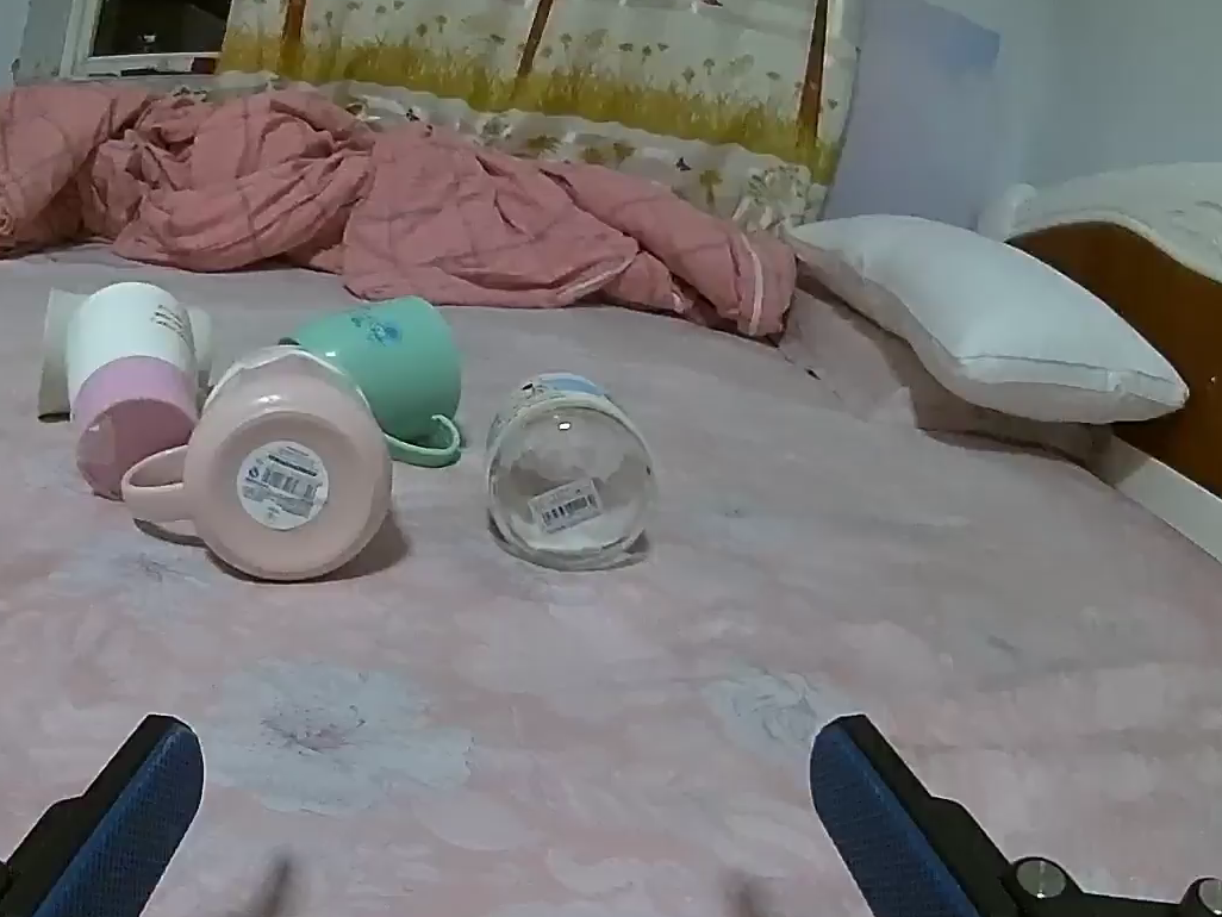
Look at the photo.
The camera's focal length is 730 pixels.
Flicking between left and right images of a stereo camera here, which would appear to jump less: the pink mug at x=287, y=479 or the green mug at x=388, y=366?
The green mug
If a visual-servo error is the white-and-lilac mug at x=132, y=384's pixel position minus the green mug at x=388, y=366's, does the x part of that error point right or left?
Left
Picture this frame reflected across its vertical center line. On which side of the white-and-lilac mug at x=132, y=384, right or left, does the green mug at x=388, y=366 land?
Left
